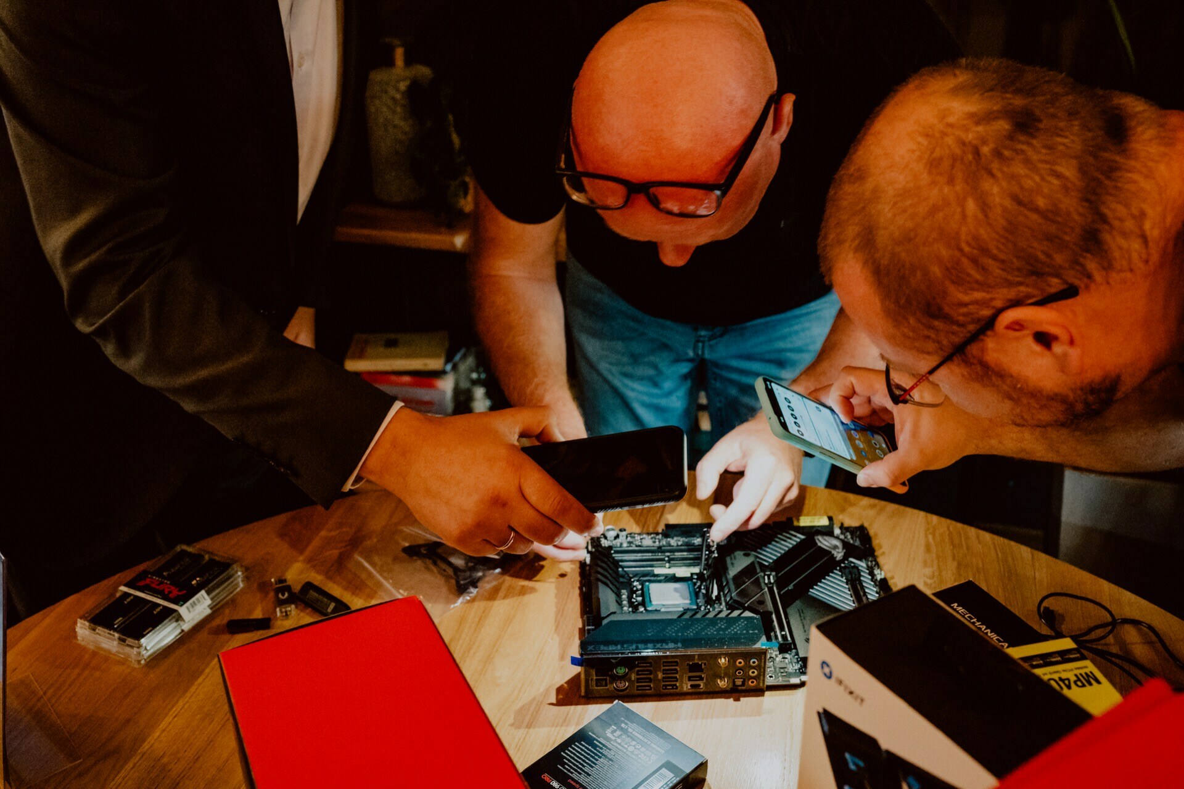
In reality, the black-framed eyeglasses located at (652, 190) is 15 centimetres wide.
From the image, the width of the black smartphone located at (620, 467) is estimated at 7 centimetres.
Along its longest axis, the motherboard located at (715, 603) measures 26 centimetres.
